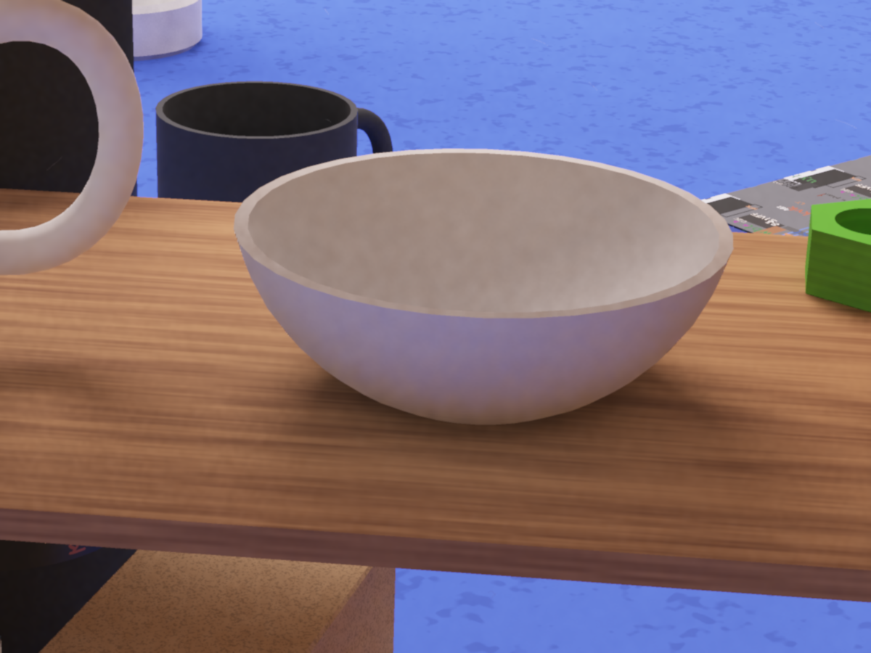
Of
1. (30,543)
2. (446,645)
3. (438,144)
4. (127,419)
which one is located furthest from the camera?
(438,144)

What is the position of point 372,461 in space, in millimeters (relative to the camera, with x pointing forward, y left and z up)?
(420, 13, -27)

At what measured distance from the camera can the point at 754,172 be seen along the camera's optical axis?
1.140 meters

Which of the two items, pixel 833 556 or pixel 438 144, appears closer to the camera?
pixel 833 556

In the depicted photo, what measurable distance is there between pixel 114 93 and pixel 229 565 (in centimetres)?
14.7

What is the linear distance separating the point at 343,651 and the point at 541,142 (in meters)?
0.677

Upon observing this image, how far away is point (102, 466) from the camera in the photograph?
16.33 inches

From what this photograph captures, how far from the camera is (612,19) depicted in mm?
1449

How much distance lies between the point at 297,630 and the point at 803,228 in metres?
0.526

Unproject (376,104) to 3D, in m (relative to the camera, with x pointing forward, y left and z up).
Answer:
(1.240, 0.035, 0.132)

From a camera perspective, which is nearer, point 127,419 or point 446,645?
point 127,419

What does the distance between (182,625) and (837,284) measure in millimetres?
181

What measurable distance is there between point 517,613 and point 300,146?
27.1 centimetres

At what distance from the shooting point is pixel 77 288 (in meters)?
0.503

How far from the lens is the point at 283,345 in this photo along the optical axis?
0.474 metres

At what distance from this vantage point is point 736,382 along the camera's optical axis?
46.2cm

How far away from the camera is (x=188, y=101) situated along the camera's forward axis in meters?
0.943

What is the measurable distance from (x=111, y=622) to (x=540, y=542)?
0.163 meters

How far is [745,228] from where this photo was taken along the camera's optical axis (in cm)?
98.0

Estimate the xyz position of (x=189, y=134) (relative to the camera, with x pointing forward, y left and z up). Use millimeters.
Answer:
(886, 104, 81)

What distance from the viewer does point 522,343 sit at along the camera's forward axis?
15.80 inches

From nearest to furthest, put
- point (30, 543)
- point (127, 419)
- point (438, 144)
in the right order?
point (127, 419)
point (30, 543)
point (438, 144)
